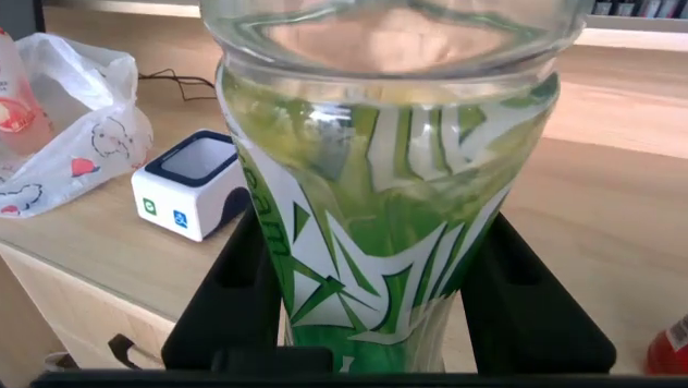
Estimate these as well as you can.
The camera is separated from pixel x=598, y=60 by 49 centimeters.
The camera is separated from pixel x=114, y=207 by 43 centimeters.
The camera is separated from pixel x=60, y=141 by 45 centimeters.
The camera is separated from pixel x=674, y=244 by 37 centimeters.
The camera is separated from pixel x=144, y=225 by 40 centimeters.
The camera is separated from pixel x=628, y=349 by 27 centimeters.
